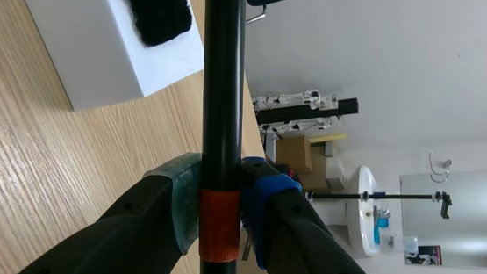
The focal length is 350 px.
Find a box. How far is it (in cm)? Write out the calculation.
Pixel: (293, 149)
Edge pixels: (276, 157), (310, 153)
Span in the image = √((310 − 276)² + (157 − 153)²) = 34 px
Actual span ≈ 24.1 cm
Depth = focal length × actual span / span in the image = 350 × 24.1 / 34 = 248.1 cm
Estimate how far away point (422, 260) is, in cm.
232.1
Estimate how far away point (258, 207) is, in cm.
9.5
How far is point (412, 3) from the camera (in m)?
1.667
